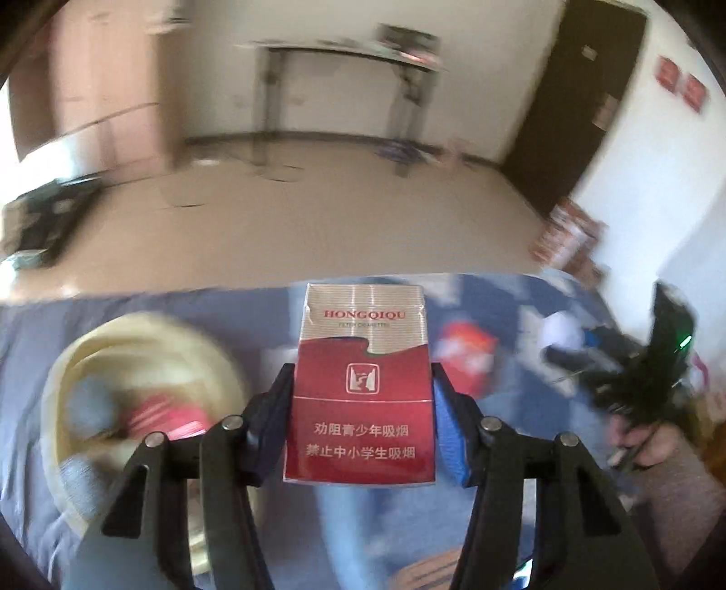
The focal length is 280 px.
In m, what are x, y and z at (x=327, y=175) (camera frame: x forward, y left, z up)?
(1.391, 0.172, 0.701)

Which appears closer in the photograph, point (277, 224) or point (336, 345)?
point (336, 345)

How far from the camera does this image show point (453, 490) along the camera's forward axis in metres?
0.25

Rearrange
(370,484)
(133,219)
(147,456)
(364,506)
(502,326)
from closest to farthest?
(147,456), (370,484), (364,506), (502,326), (133,219)

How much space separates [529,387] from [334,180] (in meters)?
1.35

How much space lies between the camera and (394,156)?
1.65 metres

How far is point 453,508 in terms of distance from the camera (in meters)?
0.23

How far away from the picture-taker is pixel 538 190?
1669mm

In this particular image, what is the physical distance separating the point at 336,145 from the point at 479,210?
3.301 ft

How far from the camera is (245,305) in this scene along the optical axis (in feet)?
1.04

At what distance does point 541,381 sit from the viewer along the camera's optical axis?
332 mm

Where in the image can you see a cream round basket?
(68,363)

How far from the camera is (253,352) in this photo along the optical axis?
0.948 feet

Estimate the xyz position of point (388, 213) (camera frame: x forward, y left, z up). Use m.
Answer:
(1.288, -0.135, 0.437)

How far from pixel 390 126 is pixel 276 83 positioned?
82.6cm

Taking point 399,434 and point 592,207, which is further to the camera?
point 592,207

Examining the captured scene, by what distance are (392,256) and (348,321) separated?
1.03m

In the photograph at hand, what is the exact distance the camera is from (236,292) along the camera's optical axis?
0.32m
